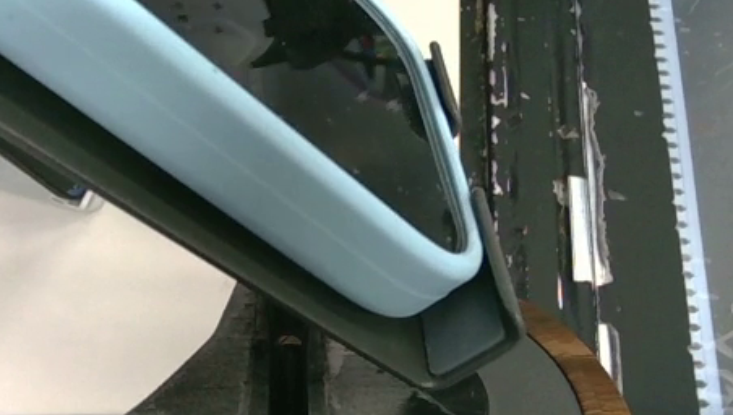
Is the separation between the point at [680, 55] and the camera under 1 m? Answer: Yes
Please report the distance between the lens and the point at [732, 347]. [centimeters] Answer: 42.7 cm
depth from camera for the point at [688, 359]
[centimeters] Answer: 42.3 cm
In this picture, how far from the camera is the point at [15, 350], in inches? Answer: 16.3 in
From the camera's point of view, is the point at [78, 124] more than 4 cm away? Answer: Yes
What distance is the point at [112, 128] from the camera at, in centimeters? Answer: 7.0 cm
